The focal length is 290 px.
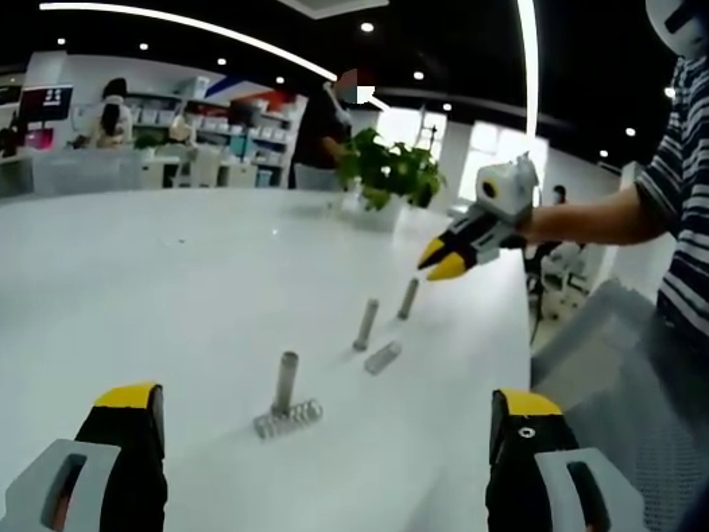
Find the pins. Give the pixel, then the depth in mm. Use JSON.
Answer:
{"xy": [286, 383], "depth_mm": 184}

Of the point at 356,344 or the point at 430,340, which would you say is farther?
the point at 430,340

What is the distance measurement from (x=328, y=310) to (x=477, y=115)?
5.135m

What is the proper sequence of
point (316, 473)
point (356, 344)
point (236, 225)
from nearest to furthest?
point (316, 473) < point (356, 344) < point (236, 225)

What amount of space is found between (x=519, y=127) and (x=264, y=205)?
15.594 ft

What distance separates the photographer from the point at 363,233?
0.834 meters

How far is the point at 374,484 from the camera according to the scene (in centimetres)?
15.2

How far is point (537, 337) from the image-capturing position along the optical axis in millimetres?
2225

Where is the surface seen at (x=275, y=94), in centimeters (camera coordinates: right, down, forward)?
(-150.3, -338.3, 476.2)

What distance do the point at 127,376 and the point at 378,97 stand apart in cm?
590.1

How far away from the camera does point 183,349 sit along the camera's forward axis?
0.227 m

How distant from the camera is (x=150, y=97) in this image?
10.679 ft

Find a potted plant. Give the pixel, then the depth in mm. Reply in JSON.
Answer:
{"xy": [386, 167], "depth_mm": 872}

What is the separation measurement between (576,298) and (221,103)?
6.864m

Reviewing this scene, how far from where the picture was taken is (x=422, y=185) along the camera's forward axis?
2.889ft

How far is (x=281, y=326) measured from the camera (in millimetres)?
310

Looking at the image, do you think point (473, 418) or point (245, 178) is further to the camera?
point (245, 178)

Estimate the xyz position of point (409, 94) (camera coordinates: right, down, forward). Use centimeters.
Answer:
(102.4, -302.2, 437.1)

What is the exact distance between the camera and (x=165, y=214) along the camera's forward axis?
0.601 metres
